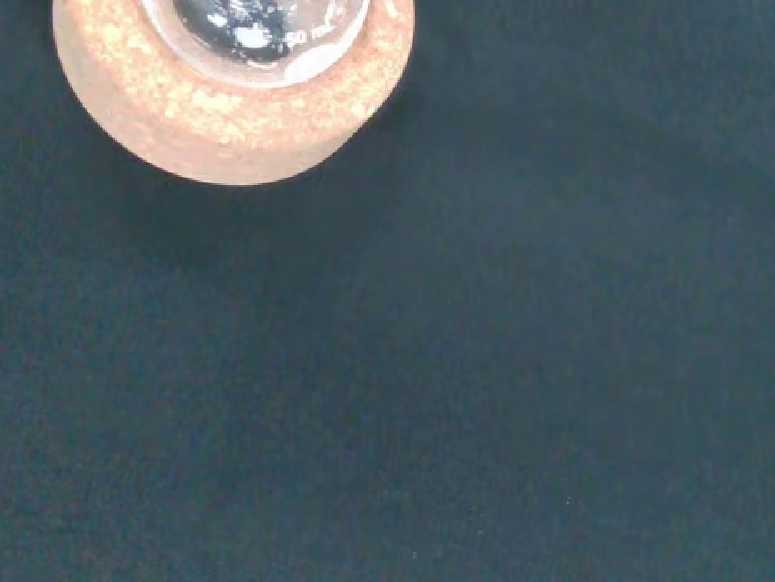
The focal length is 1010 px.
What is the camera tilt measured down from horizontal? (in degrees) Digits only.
68

